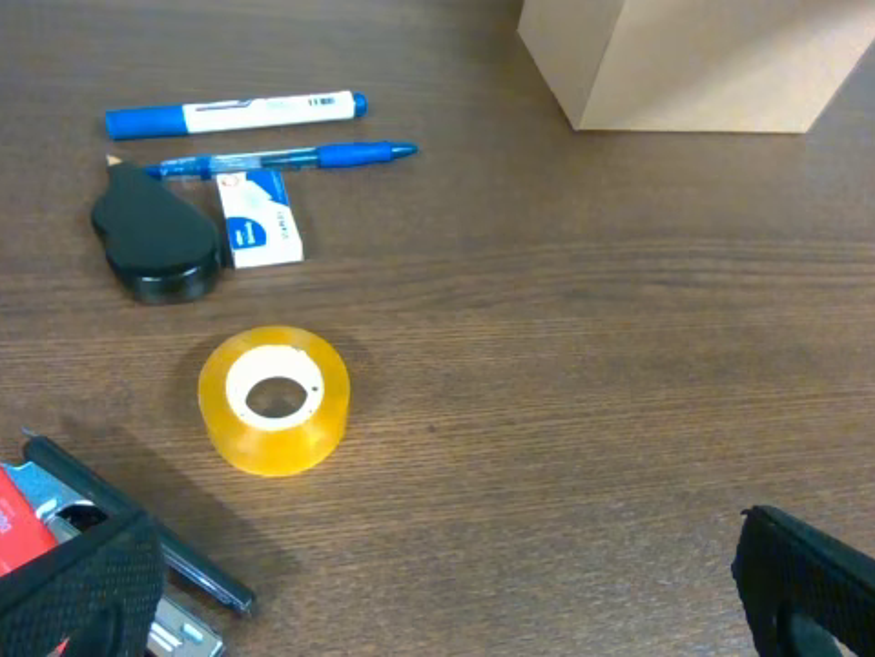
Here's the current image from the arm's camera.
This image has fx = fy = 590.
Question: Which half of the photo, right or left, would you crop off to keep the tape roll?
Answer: right

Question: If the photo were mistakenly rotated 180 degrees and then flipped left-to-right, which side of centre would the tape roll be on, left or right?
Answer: left

